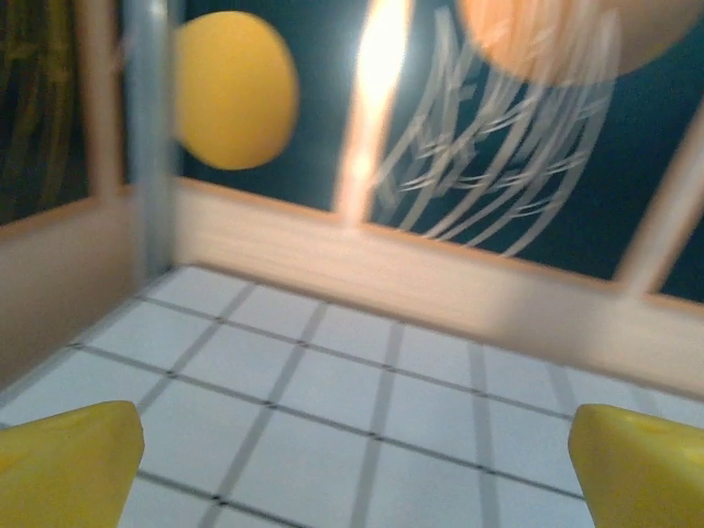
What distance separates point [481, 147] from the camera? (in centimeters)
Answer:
48.6 centimeters
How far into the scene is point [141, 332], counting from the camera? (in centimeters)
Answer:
45.4 centimeters
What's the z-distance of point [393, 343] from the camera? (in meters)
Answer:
0.518 meters
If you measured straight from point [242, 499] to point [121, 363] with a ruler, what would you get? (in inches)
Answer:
7.3 inches
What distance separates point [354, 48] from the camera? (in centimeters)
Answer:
47.3 centimeters
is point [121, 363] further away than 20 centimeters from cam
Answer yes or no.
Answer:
yes
